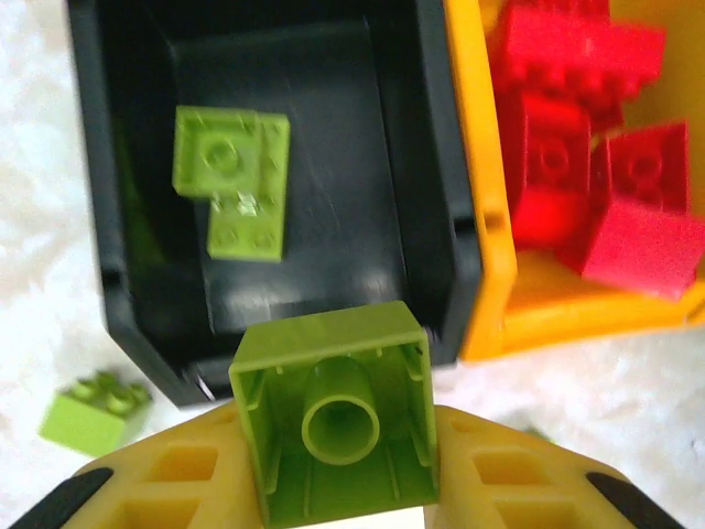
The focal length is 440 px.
pixel (562, 355) depth (from camera): 0.221 m
range to pixel (464, 492): 0.059 m
estimated 3D distance, pixel (562, 355) to pixel (125, 409): 0.209 m
pixel (125, 409) depth value: 0.183 m
